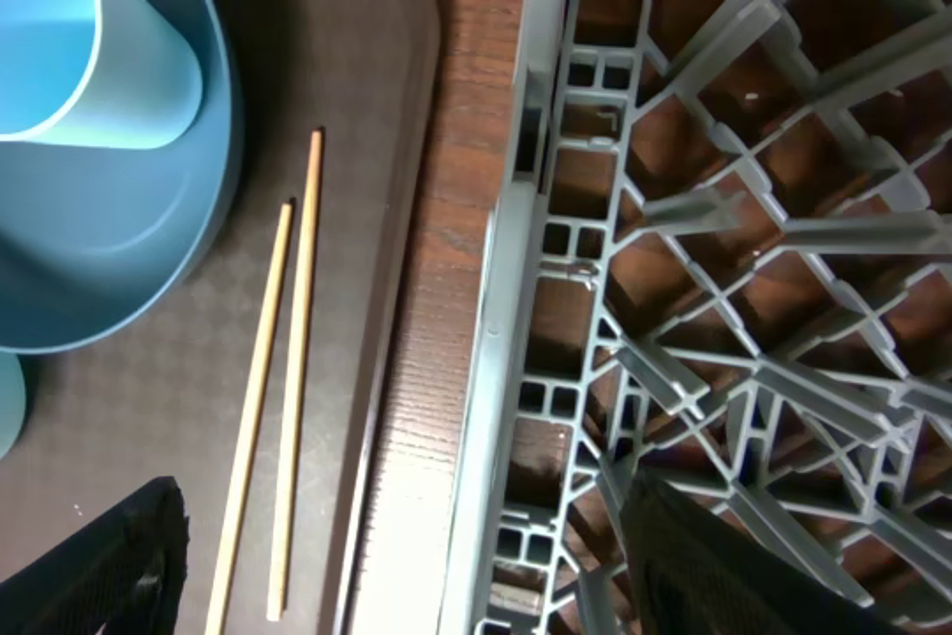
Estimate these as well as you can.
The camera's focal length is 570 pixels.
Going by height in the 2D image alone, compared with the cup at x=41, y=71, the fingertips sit lower.
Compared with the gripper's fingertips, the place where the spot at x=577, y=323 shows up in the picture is higher.
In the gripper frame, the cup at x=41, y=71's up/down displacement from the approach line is 6.5 cm up.
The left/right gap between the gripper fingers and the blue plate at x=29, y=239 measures 19.7 cm left.
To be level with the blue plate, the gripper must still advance 20.5 cm.
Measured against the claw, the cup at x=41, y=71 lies left.
